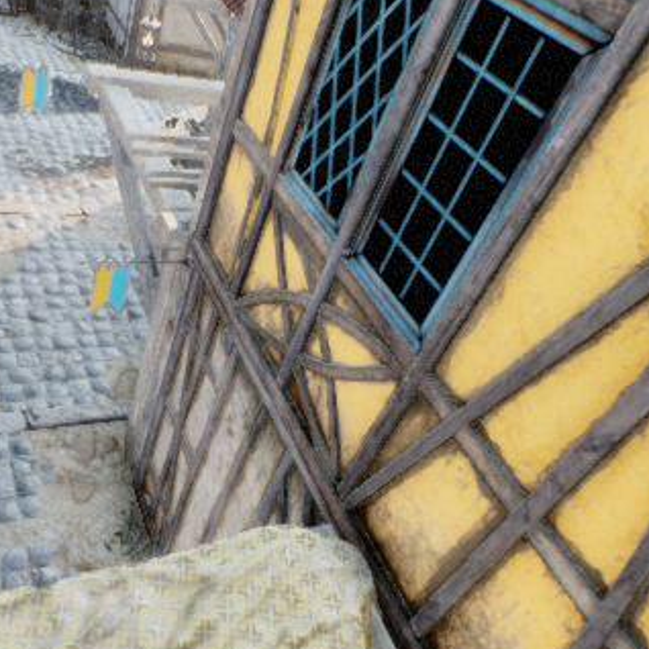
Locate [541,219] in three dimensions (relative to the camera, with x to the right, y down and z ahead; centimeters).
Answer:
(71, -35, 234)

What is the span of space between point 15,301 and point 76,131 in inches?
199

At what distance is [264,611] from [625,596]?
1.35 metres

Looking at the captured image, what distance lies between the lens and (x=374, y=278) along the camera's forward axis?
3094 mm

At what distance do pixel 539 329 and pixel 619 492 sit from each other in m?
0.58

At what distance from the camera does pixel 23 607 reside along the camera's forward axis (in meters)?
2.31

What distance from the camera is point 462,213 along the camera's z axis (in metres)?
2.63

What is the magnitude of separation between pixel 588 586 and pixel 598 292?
947mm

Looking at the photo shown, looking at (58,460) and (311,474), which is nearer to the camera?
(311,474)

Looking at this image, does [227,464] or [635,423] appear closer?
[635,423]

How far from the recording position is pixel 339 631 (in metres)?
2.72

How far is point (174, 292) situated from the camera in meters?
5.28

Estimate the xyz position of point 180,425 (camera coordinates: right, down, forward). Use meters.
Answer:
(-1.21, 0.85, 5.26)

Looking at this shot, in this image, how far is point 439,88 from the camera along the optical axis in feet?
8.90

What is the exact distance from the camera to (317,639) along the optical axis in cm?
265

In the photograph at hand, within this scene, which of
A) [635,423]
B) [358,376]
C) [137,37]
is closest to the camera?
[635,423]

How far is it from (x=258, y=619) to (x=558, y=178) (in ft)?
6.60

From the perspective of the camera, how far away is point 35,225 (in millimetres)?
9170

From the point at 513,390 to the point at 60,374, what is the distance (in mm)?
6100

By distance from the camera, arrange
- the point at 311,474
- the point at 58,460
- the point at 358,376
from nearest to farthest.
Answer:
the point at 358,376, the point at 311,474, the point at 58,460

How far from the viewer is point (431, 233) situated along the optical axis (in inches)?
109

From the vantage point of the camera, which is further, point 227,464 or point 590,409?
point 227,464

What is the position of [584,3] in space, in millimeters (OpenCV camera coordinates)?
(772, -972, 2158)
